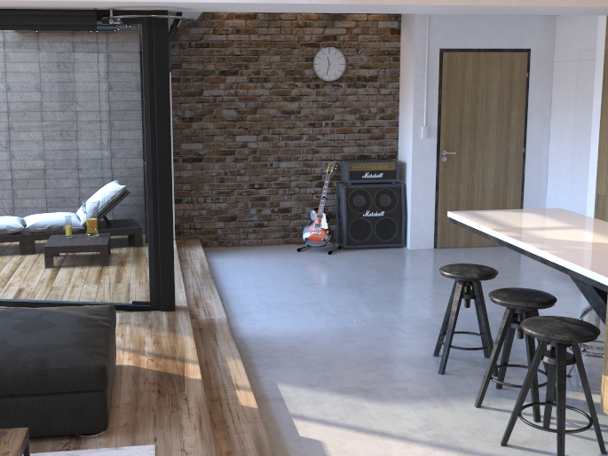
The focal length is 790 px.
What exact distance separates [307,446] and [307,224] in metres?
4.69

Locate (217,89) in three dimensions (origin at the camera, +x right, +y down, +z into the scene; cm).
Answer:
(-92, -148, 831)

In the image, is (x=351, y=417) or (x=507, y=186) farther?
(x=507, y=186)

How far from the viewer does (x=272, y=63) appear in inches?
330

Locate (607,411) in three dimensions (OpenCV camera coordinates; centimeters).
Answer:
(136, 82, 363)

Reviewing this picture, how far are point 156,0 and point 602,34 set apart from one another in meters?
3.93

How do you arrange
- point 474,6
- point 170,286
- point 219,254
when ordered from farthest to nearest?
1. point 219,254
2. point 170,286
3. point 474,6

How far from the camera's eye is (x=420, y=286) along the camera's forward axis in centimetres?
702

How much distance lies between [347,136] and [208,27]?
1.90 m

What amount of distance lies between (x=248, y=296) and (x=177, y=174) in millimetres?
2283

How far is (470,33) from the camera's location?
8.27 meters

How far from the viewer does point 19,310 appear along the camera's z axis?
13.7 ft

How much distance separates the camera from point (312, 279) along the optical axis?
7.21 meters

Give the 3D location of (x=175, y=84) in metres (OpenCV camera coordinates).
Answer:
(-1.36, -1.51, 8.21)

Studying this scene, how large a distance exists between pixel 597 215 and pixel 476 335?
1.94m

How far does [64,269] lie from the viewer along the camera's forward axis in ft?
18.2

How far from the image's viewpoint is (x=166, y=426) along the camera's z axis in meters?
3.64

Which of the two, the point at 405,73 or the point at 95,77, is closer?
the point at 95,77

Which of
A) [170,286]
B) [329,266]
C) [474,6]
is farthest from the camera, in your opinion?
[329,266]

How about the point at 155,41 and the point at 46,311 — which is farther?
the point at 155,41

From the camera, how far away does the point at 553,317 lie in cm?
394

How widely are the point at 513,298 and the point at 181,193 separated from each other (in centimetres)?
489

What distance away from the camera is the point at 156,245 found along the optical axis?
5403 millimetres
